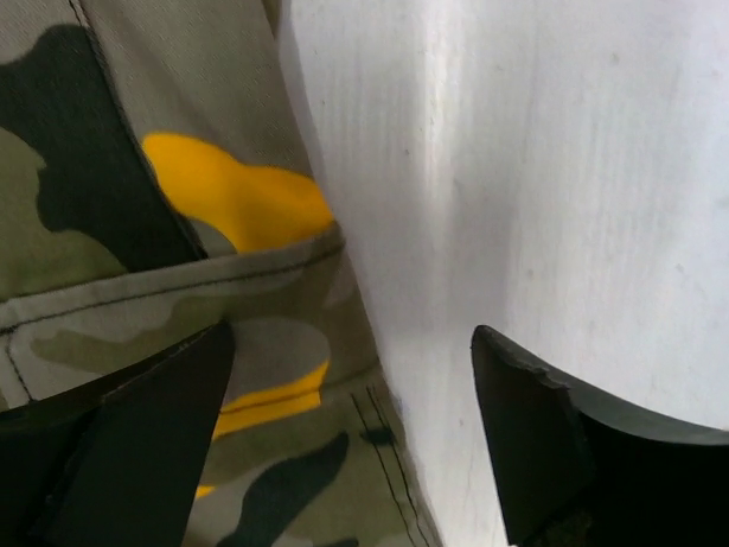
3D dist the surface at (248,304) to the surface at (625,484) = 4.4 inches
camera depth of the surface at (248,304) = 5.7 inches
distance from camera to the surface at (179,241) = 5.3 inches
distance camera to the surface at (625,484) = 2.4 inches
camera range to the surface at (167,96) = 4.9 inches
